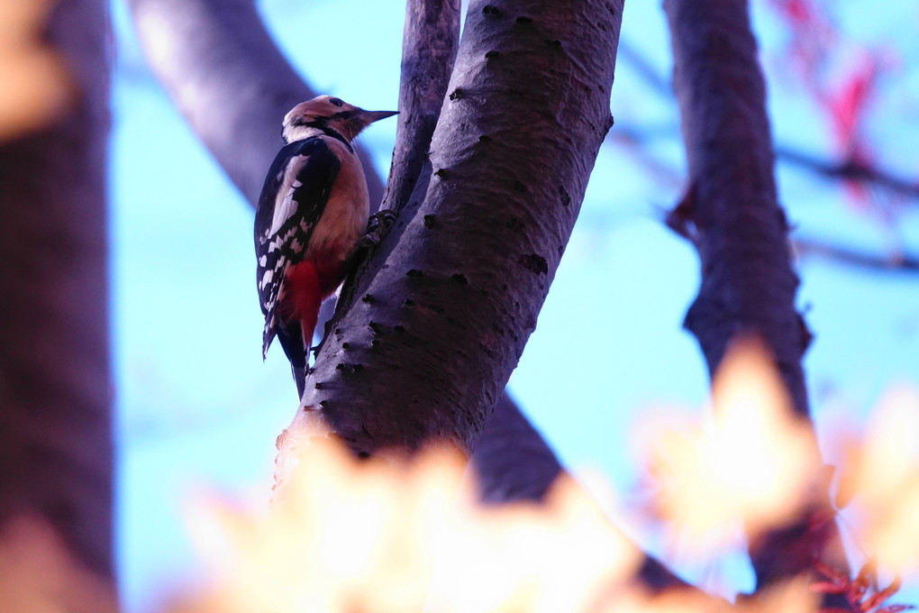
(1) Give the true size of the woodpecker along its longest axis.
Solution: 21.0 cm
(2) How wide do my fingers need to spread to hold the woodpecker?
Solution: 7.7 cm
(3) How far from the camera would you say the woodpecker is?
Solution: 88.3 cm
